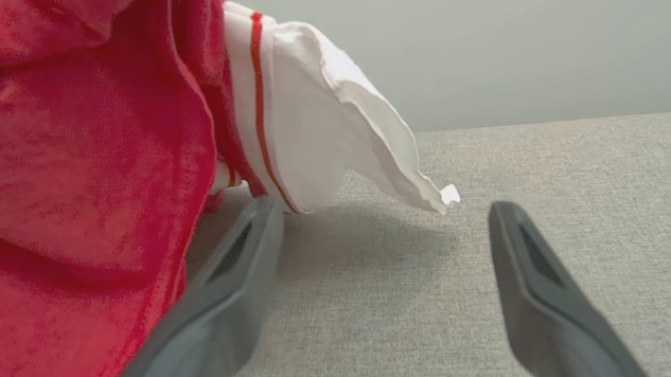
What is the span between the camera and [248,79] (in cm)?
20.5

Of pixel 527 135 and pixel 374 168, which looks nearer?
pixel 374 168

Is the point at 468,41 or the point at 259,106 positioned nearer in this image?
the point at 259,106

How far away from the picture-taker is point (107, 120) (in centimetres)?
16.8

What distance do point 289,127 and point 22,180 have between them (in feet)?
0.322

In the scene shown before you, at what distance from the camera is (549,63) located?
53.2 centimetres

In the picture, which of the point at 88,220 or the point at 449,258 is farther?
the point at 449,258

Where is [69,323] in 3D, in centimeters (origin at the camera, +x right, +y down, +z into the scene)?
(-8.6, 4.4, 17.5)

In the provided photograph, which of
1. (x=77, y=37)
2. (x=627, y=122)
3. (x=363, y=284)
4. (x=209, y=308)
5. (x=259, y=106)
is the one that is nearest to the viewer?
(x=209, y=308)

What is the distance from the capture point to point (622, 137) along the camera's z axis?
0.349 m

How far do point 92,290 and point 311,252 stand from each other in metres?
0.124

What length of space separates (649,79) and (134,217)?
54.0cm

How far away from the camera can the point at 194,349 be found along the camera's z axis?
77 millimetres

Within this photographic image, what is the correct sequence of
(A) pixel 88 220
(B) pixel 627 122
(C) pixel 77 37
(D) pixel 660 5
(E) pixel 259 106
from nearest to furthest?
1. (C) pixel 77 37
2. (A) pixel 88 220
3. (E) pixel 259 106
4. (B) pixel 627 122
5. (D) pixel 660 5

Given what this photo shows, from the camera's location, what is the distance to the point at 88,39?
15.0 centimetres

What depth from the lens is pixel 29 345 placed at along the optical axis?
170 mm

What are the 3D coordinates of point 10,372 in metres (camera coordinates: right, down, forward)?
(-0.100, 0.056, 0.167)

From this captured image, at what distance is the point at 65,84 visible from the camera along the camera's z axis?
157mm

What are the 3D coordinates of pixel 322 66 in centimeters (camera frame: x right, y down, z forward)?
(-0.5, -4.8, 20.2)

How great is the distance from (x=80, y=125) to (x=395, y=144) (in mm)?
118

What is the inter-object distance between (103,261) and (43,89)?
58mm

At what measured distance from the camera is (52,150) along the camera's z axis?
15.9cm

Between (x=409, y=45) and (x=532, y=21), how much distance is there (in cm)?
12.7
